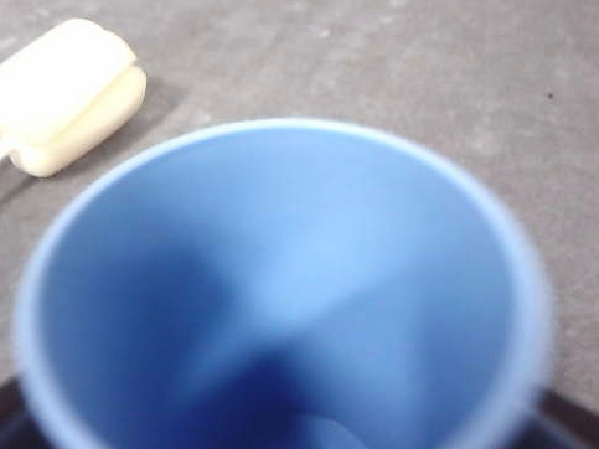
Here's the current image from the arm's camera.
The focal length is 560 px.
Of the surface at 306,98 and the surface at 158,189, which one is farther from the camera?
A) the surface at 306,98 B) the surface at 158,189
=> A) the surface at 306,98
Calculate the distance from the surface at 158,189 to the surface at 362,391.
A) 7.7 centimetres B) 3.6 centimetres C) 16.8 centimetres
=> A) 7.7 centimetres
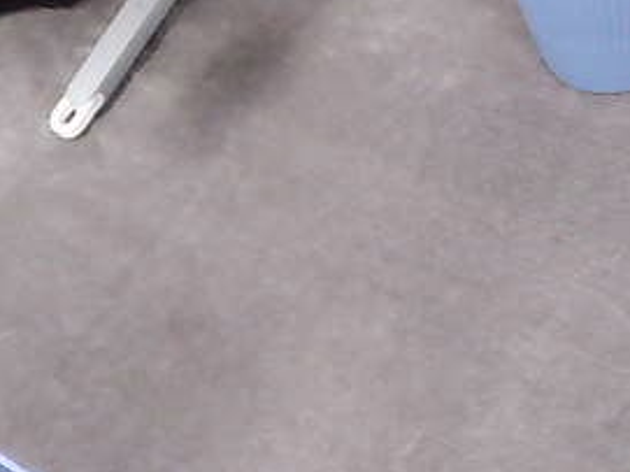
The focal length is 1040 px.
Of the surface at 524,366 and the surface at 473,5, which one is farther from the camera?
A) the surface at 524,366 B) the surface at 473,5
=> B) the surface at 473,5
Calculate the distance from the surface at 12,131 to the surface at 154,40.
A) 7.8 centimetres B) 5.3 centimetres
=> A) 7.8 centimetres
